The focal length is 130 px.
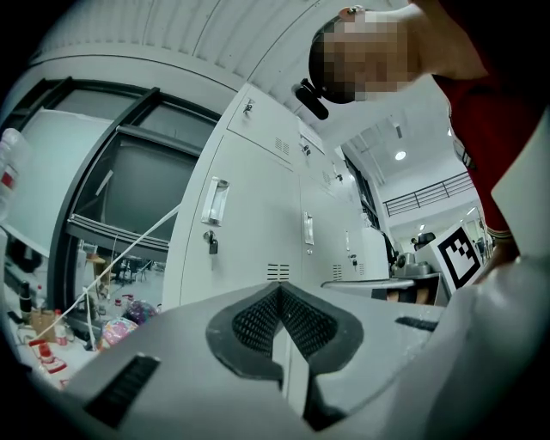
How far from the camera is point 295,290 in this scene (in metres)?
0.091

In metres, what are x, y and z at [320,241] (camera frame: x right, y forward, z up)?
(0.155, 0.441, -0.083)

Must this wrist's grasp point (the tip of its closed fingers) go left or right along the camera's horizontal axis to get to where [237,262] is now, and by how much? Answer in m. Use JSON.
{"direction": "left", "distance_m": 0.087}

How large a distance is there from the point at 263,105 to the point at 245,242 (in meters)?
0.609

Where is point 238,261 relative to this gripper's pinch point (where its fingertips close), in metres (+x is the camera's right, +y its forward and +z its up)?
(-0.086, 0.146, -0.036)

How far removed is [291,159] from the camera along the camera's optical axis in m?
0.474

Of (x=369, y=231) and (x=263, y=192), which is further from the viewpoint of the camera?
(x=369, y=231)

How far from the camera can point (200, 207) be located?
0.777 ft

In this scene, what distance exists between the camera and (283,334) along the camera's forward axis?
0.293 meters

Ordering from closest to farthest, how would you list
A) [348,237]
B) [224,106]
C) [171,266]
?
[171,266], [348,237], [224,106]

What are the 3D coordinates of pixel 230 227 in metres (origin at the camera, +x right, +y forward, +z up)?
(-0.096, 0.265, -0.019)

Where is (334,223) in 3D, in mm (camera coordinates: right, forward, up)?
(257, 542, -24)

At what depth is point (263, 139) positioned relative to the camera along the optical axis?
40.7 centimetres

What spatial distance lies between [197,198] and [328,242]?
45.2 cm

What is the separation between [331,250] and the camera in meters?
0.472

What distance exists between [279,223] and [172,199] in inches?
36.77

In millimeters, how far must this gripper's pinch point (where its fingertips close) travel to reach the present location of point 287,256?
233

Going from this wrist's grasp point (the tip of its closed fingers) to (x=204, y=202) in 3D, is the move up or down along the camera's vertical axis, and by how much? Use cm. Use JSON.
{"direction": "up", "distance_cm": 8.6}

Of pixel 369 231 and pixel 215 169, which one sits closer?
pixel 215 169

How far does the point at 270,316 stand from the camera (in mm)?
88

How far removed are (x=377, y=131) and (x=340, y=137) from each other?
331.1cm

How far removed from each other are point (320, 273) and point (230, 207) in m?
0.344

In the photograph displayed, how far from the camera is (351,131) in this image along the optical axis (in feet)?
4.628

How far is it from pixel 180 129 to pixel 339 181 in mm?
1559

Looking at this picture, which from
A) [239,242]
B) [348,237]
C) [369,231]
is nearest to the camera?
[239,242]

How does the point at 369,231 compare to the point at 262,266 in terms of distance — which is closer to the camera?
the point at 262,266

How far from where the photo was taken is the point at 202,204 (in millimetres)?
240
